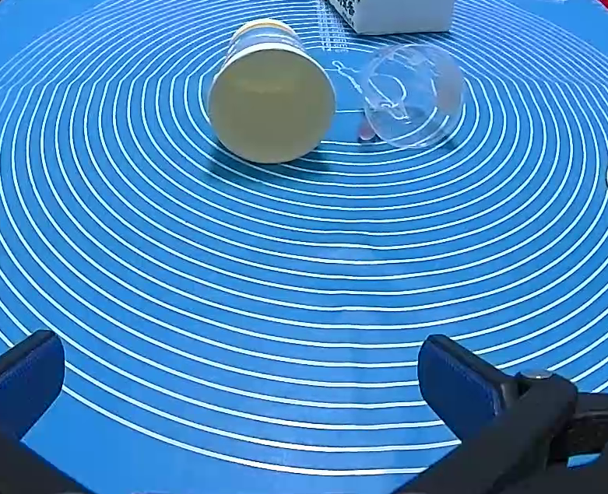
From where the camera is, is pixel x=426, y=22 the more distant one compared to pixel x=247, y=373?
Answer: yep
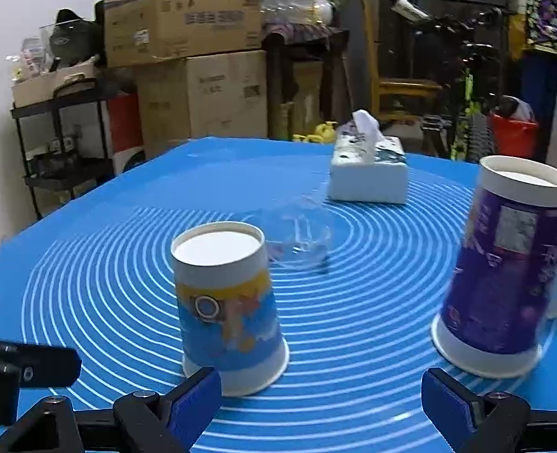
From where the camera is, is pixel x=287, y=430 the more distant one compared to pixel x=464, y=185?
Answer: nope
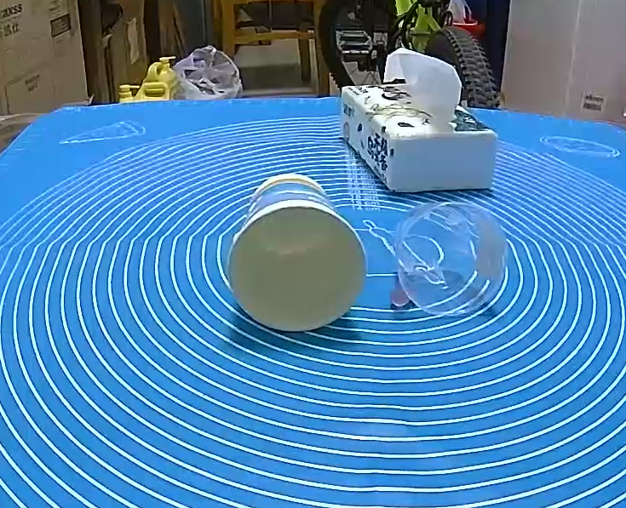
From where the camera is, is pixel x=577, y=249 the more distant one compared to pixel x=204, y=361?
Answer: yep
